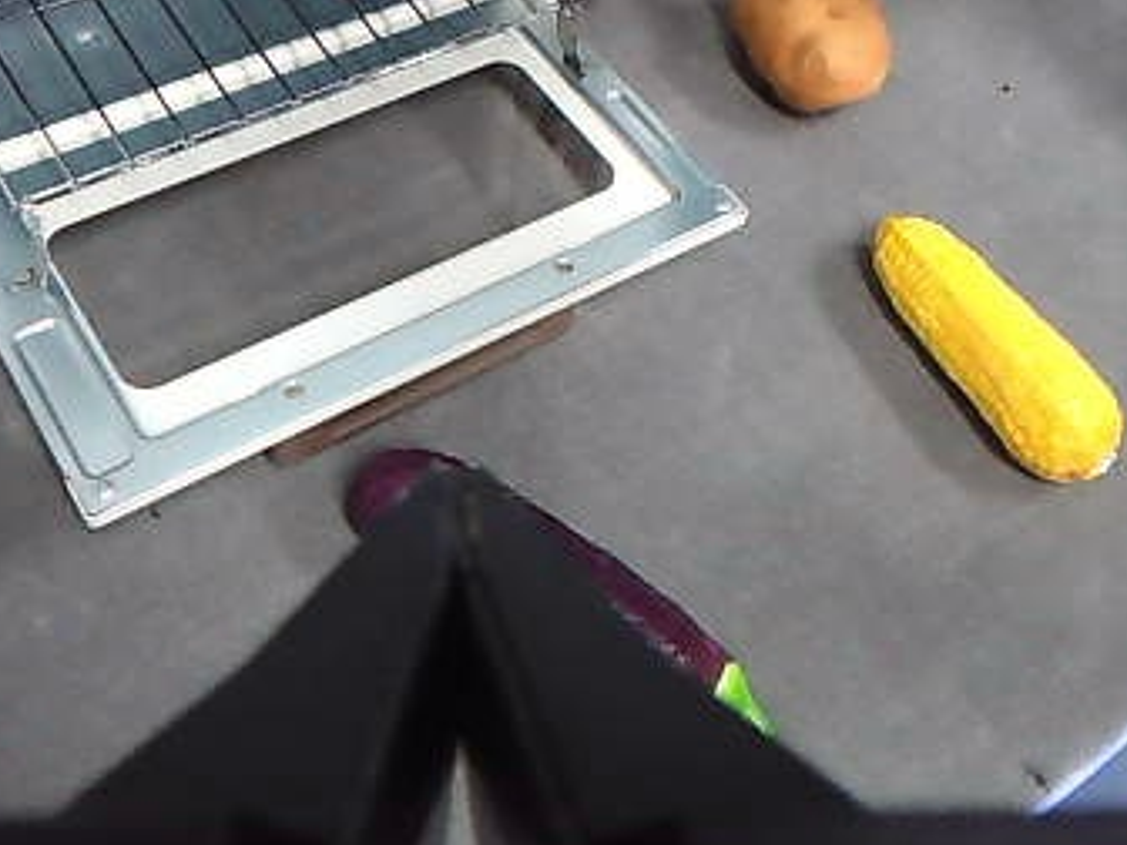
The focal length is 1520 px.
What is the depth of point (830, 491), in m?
0.600
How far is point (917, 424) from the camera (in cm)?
62.5
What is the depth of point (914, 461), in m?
0.613
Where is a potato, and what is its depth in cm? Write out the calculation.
Location: (806, 11)
Edges: (745, 52), (879, 8)
Span in the image = √((879 - 745)² + (52 - 8)²) = 141 px
True span ≈ 6.3 cm
Distance = focal length · true span / span in the image = 1520 · 6.3 / 141 = 67.9 cm
